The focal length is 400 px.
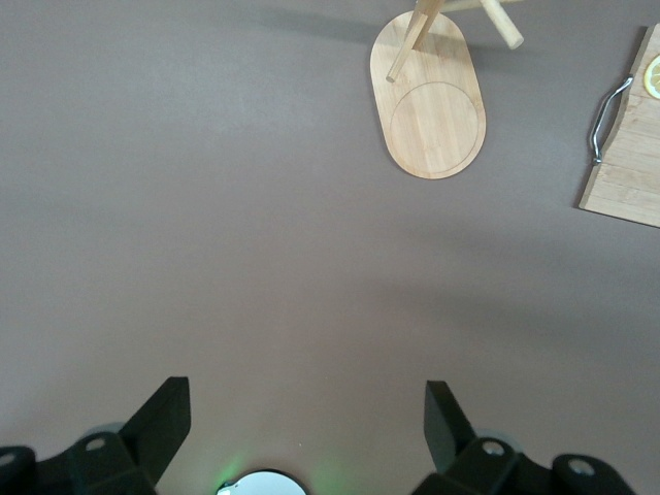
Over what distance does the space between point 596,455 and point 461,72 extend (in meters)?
0.65

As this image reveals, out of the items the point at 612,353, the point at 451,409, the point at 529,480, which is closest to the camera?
the point at 529,480

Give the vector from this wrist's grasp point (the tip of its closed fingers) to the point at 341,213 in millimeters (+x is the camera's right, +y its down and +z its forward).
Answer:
(23, -118, 426)

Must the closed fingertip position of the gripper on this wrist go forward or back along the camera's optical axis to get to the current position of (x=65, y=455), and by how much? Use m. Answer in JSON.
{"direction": "back", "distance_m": 0.061}

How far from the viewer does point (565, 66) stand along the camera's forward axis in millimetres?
526

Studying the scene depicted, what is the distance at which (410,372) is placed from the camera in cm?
64.3

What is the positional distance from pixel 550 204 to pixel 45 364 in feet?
2.80

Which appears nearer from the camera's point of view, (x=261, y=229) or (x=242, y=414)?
(x=261, y=229)

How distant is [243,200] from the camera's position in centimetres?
59.5

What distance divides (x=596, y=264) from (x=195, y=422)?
695 mm

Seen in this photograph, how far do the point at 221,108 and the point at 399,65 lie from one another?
0.29 m

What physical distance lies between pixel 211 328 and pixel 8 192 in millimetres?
376

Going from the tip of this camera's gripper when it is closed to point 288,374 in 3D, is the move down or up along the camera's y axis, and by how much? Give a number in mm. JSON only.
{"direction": "down", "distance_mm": 140}

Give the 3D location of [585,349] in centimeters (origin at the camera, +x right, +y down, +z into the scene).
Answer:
(39.1, 15.1, 61.5)

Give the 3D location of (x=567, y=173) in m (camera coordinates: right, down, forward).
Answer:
(0.329, -0.110, 0.557)

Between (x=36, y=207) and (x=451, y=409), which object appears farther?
(x=36, y=207)

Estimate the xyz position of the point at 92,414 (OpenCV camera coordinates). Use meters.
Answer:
(-0.426, 0.287, 0.700)

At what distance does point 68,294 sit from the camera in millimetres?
648

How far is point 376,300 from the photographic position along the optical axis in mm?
618

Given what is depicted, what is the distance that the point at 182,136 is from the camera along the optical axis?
578 mm

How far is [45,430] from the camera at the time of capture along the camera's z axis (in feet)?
2.35

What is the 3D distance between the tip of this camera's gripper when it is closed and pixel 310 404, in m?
0.54

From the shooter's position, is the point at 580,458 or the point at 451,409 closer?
the point at 580,458

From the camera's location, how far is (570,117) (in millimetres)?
540

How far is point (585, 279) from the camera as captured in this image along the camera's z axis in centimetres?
59.0

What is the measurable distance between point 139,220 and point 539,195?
1.950 feet

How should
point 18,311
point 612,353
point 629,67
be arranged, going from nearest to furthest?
point 629,67 → point 612,353 → point 18,311
